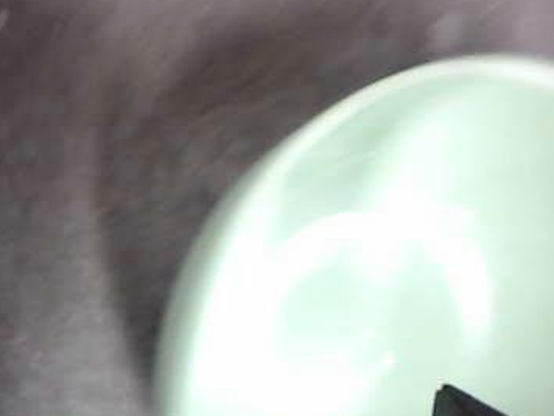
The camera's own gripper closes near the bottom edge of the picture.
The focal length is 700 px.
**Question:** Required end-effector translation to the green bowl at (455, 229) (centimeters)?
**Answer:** 7.5 to the right, 0.6 up, 7.6 forward

